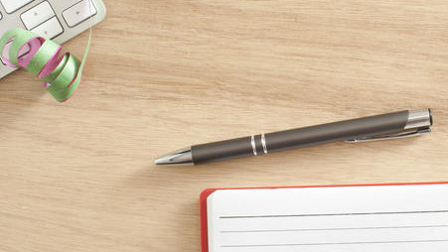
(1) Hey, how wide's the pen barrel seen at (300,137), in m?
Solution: 0.010 m
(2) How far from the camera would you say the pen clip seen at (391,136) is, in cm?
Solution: 43.8 cm
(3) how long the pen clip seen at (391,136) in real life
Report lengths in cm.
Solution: 4.5 cm
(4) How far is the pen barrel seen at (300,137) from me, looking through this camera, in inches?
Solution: 16.9 in
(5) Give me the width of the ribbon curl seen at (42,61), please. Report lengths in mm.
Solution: 20 mm
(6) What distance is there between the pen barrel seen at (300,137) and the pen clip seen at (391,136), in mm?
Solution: 48 mm
